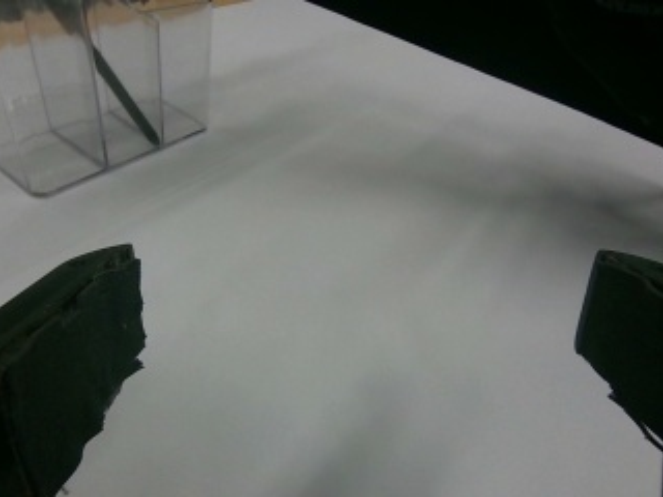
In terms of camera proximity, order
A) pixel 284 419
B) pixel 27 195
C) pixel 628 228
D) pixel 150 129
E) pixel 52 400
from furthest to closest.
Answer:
pixel 628 228, pixel 150 129, pixel 27 195, pixel 284 419, pixel 52 400

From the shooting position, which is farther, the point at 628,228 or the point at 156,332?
the point at 628,228

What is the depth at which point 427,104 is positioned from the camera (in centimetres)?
42.6

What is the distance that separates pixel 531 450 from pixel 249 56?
393 mm

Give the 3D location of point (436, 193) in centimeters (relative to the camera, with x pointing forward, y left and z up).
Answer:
(32.0, -7.4, 3.9)

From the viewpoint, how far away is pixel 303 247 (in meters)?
0.253

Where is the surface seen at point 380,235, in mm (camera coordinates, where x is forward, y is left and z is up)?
(274, -29, 8)

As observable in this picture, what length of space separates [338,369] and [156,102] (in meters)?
0.191

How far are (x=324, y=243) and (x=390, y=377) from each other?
0.288 ft

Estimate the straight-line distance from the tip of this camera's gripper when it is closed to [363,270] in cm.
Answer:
13.6

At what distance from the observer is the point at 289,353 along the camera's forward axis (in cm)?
20.1

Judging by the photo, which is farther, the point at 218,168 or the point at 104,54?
the point at 218,168

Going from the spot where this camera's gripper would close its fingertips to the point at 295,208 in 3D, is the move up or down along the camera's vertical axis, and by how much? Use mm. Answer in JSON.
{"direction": "up", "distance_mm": 32}

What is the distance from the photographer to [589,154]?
42.0 centimetres

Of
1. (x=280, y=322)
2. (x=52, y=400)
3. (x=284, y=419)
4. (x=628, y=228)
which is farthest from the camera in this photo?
(x=628, y=228)

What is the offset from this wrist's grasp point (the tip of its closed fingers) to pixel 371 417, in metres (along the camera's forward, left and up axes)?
(0.074, -0.011, -0.063)

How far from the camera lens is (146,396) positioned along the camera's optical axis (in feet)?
0.568

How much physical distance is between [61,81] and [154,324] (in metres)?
0.127

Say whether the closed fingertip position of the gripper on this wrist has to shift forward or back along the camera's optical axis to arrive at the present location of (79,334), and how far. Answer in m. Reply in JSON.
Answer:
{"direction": "back", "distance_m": 0.048}

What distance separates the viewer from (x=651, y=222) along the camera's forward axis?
35.3 centimetres

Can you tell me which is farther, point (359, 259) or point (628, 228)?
point (628, 228)

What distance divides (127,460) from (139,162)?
185mm

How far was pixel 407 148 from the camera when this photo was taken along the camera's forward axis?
1.180ft

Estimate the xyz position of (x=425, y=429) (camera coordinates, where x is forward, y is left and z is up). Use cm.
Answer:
(18.8, -3.9, -7.6)

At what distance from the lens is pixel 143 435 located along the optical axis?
162mm

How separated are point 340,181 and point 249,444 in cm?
18.7

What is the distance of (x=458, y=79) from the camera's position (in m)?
0.490
